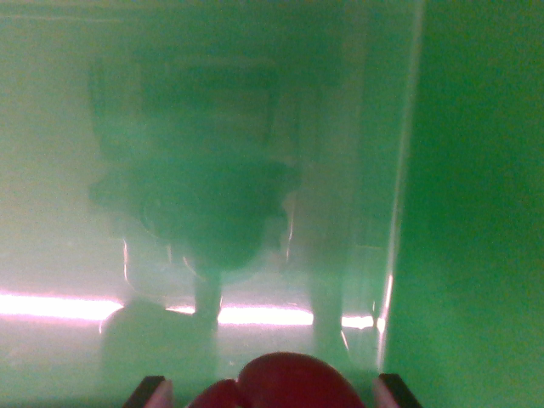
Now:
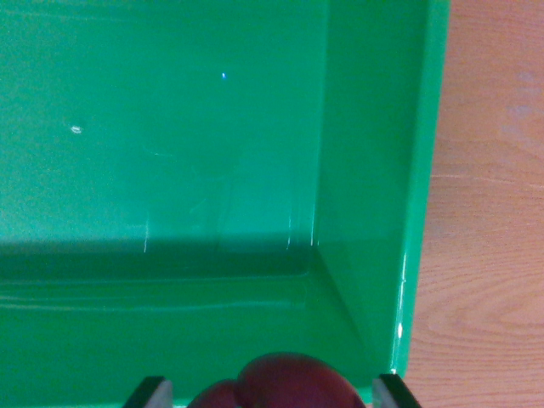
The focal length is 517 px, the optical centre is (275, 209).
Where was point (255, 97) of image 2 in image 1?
[289, 156]
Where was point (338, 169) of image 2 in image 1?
[444, 291]
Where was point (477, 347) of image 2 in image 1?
out of view
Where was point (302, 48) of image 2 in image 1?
[373, 71]
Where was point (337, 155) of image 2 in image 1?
[442, 265]
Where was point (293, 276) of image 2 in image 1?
out of view
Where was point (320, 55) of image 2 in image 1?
[404, 83]
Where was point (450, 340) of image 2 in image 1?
out of view
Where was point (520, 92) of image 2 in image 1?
out of view
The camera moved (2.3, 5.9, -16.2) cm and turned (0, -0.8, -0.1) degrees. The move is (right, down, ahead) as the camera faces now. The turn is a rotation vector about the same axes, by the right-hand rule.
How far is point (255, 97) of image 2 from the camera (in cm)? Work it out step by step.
Same point in image 1: (289, 156)
Lens distortion: small
Without the rotation = (289, 156) rotated by (0, 0.8, 0.1) degrees = (296, 156)
Parallax in y = 156 - 97 = 59 px
Pixels from centre = 156 - 209 = -53 px
Depth = (focal length · move down - pixels from centre · move ahead) / parallax = (517 · 5.9 - (-53) · (-16.2)) / 59 = (3050.3 - 858.6) / 59 = 2191.7 / 59 = 37.1 cm
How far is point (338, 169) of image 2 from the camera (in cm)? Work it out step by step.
Same point in image 1: (444, 291)
Lens distortion: small
Without the rotation = (444, 291) rotated by (0, 0.8, 0.1) degrees = (452, 292)
Parallax in y = 292 - 169 = 123 px
Pixels from centre = 292 - 209 = 83 px
Depth = (focal length · move down - pixels from centre · move ahead) / parallax = (517 · 5.9 - 83 · (-16.2)) / 123 = (3050.3 - (-1344.6)) / 123 = 4394.9 / 123 = 35.7 cm
